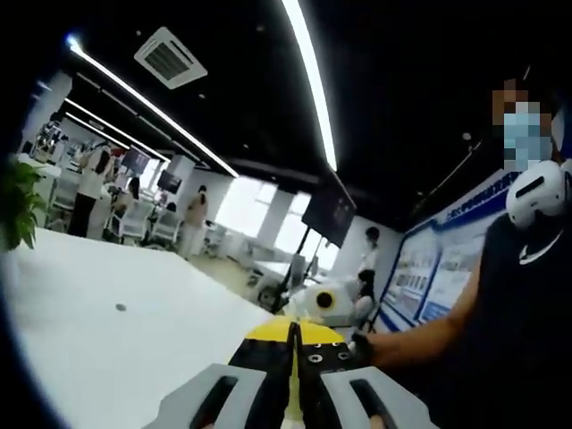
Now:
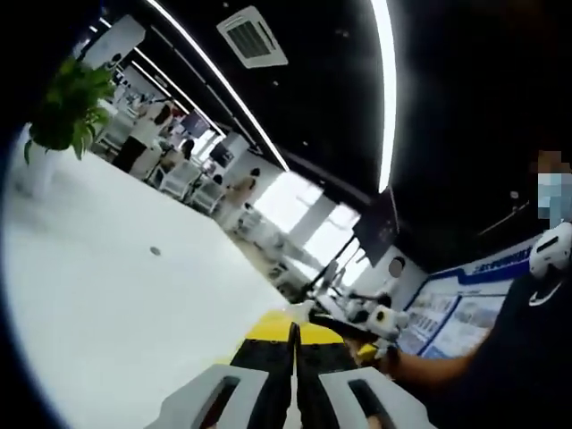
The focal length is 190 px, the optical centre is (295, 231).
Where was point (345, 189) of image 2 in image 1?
[298, 178]
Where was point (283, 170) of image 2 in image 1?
[233, 177]
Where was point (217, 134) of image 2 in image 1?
[162, 161]
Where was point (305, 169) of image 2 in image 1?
[254, 170]
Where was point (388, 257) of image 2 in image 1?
[357, 232]
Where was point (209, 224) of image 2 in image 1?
[169, 259]
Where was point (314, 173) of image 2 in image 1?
[263, 172]
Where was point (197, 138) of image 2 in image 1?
[141, 173]
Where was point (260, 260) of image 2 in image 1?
[235, 273]
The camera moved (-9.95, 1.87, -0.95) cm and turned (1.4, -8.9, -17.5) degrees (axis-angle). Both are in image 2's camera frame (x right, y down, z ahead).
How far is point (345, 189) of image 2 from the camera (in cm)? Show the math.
Same point in image 1: (298, 178)
Lens distortion: small
With the camera's turn undone = (298, 178) rotated by (-1.4, 8.9, 17.5) degrees = (343, 190)
Shift in x = 343 - 345 = -2 px, too small to triangulate
Depth by eye ~ 424.5 cm
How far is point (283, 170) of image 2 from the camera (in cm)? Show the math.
Same point in image 1: (233, 177)
Lens distortion: small
With the camera's turn undone = (233, 177) rotated by (-1.4, 8.9, 17.5) degrees = (282, 172)
Shift in y = 172 - 170 = 2 px, too small to triangulate
Depth by eye ~ 553.6 cm
